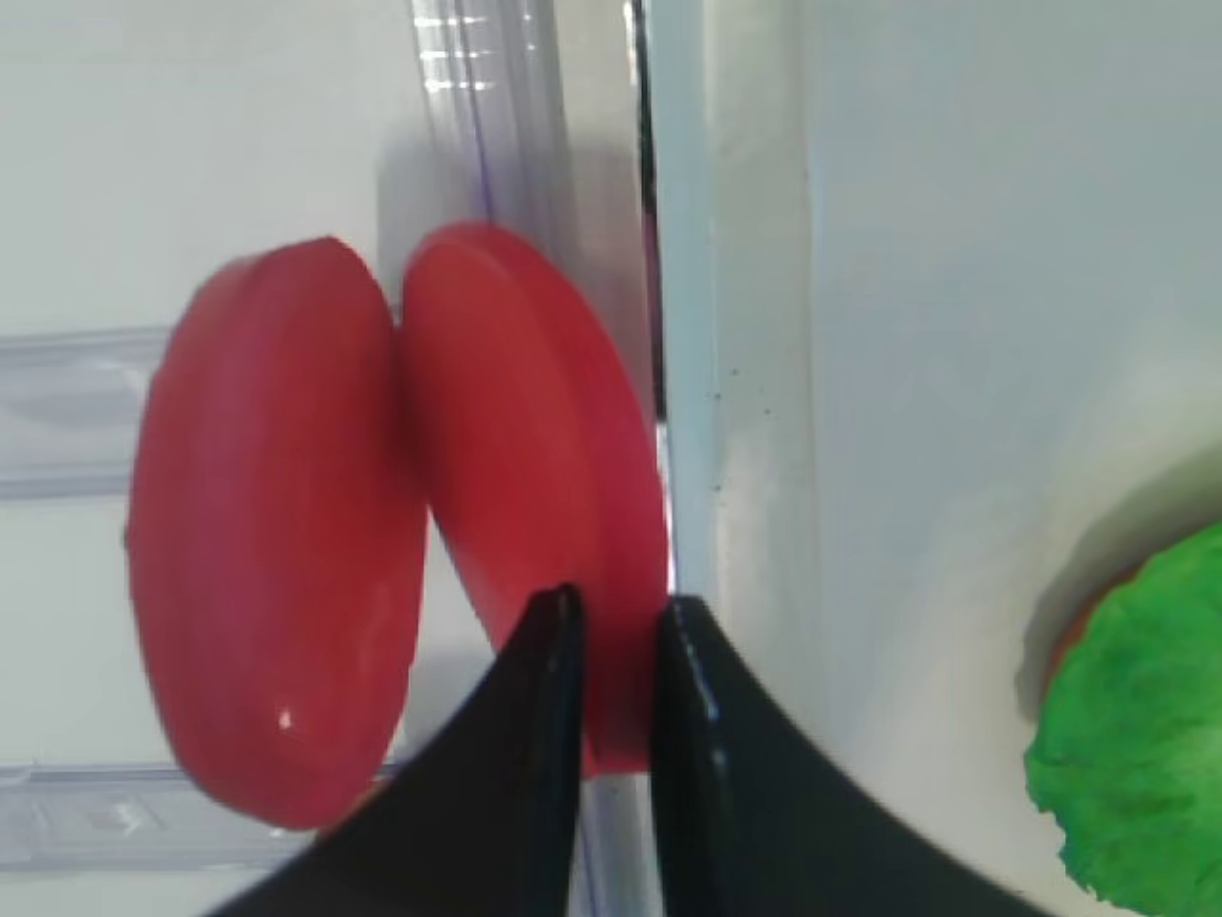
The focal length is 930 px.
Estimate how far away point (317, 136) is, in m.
0.156
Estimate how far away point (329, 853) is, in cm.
6.6
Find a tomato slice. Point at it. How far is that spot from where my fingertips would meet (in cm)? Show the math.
Where the fingertips would meet: pixel (620, 632), depth ~ 12.1 cm
Tomato slice: pixel (277, 516), depth ~ 10.9 cm
Ahead = object depth - fingertip depth = 10.9 - 12.1 = -1.2 cm
Right of the fingertips ~ -4.0 cm
Down from the fingertips ~ -1.6 cm
Distance = sqrt(ahead**2 + right**2 + down**2) = sqrt((-1.2)**2 + (-4.0)**2 + (-1.6)**2) = 4.5 cm
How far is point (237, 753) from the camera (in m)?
0.104
